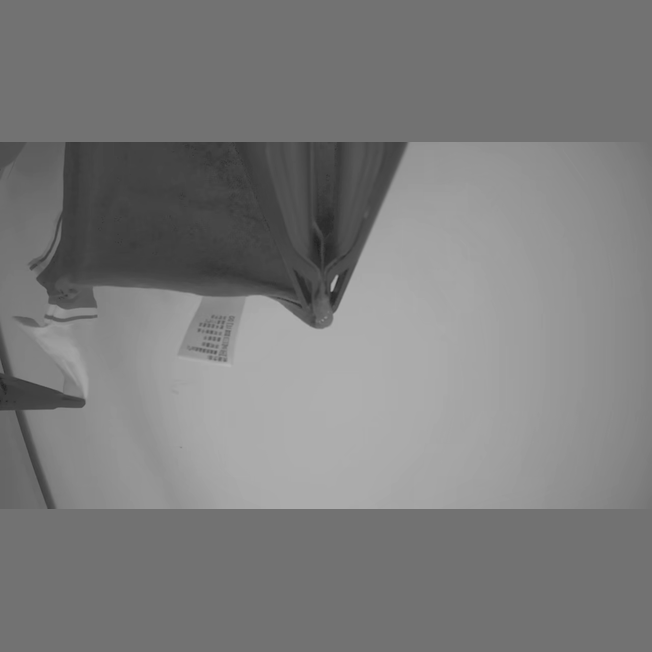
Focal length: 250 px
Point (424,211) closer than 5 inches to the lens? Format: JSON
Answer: {"estimate": false}
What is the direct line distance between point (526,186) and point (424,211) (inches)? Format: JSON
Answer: {"estimate_in": 4.0}
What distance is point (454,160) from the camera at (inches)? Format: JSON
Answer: {"estimate_in": 9.9}
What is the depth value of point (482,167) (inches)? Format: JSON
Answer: {"estimate_in": 9.5}
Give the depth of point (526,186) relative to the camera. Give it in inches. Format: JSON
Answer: {"estimate_in": 9.4}
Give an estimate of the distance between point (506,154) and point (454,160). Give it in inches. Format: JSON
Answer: {"estimate_in": 1.9}
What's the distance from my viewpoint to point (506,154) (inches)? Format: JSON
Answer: {"estimate_in": 9.2}
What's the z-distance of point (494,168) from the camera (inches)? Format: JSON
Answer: {"estimate_in": 9.4}
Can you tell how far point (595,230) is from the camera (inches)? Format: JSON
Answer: {"estimate_in": 10.3}
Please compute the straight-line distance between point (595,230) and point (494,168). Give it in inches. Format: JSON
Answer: {"estimate_in": 5.9}
